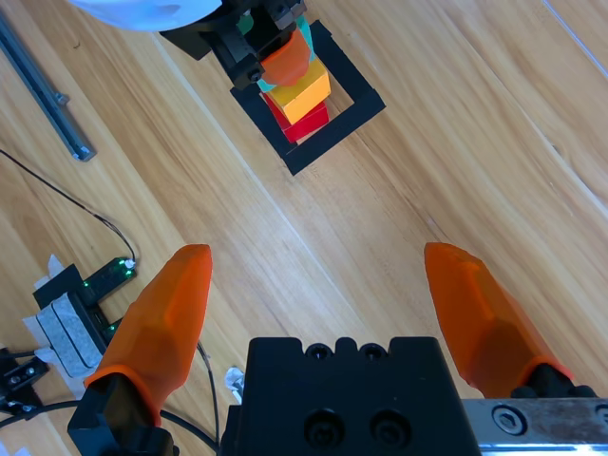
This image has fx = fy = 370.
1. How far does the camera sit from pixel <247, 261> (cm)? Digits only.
34.3
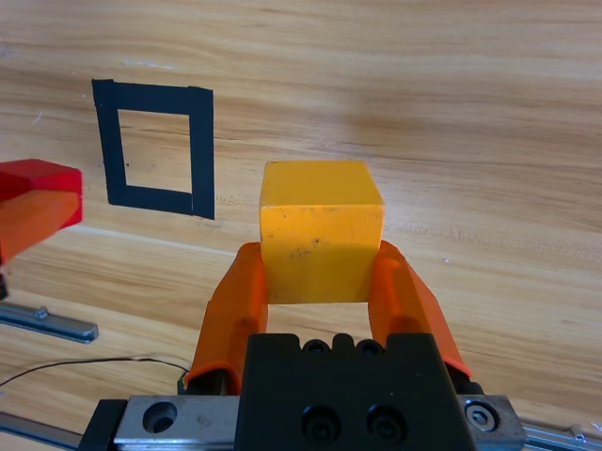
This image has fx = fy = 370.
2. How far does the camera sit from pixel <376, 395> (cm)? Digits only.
6.9
